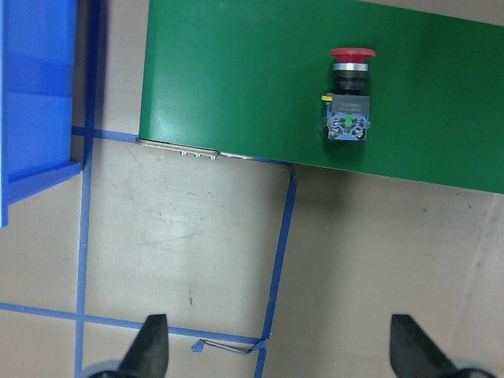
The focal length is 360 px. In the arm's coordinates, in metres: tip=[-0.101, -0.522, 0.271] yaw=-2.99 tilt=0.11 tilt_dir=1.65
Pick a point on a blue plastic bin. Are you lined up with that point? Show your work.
Blue plastic bin: pixel (37, 31)
Spot straight below the gripper: (266, 188)
Gap right in the picture ~ -0.203 m
Gap up in the picture ~ 0.161 m
Picture right, in the arm's axes = (cos(yaw), sin(yaw)) = (cos(-2.99), sin(-2.99)) = (-0.989, -0.151)
Picture up, in the arm's axes = (-sin(yaw), cos(yaw)) = (0.151, -0.989)
Move = gap right * picture right + gap up * picture up = -0.203 * (-0.989, -0.151) + 0.161 * (0.151, -0.989) = (0.225, -0.129) m
New position = tip + move = (-0.101, -0.522) + (0.225, -0.129) = (0.124, -0.651) m
Length of the move = sqrt(0.225**2 + (-0.129)**2) = 0.259 m
Lined up (within 0.02 m)? 0.259 >= 0.02, so no
